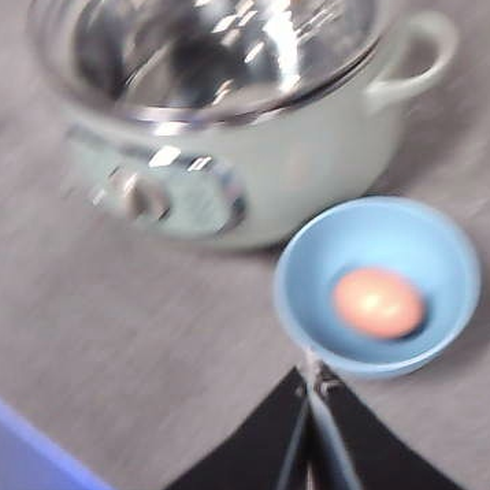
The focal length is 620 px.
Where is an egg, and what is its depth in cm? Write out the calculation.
Location: (377, 301)
Edge pixels: (337, 282), (420, 324)
Size in the image = √((420 − 337)² + (324 − 282)²) = 93 px
Physical size ≈ 6.1 cm
Distance from the camera = focal length × physical size ÷ size in the image = 620 × 6.1 ÷ 93 = 40.7 cm
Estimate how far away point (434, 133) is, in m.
0.505
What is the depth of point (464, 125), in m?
0.507
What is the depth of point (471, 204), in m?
0.465
